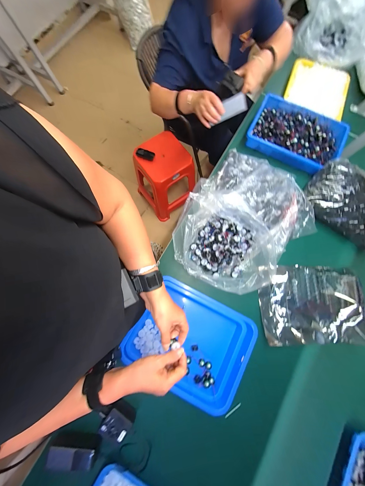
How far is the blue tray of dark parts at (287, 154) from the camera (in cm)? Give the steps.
Endpoints: (253, 119), (341, 154)
Physical size ≈ 39.5 cm
Size in the image = sqrt((341 - 253)^2 + (154 - 119)^2) = 95 px
Focal length ≈ 160 px
Distance from the camera = focal length * physical size / size in the image = 160 * 39.5 / 95 = 66.5 cm
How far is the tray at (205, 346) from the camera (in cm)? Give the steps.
Endpoints: (128, 331), (236, 393)
Physical size ≈ 41.4 cm
Size in the image = sqrt((236 - 128)^2 + (393 - 331)^2) = 125 px
Distance from the camera = focal length * physical size / size in the image = 160 * 41.4 / 125 = 53.0 cm
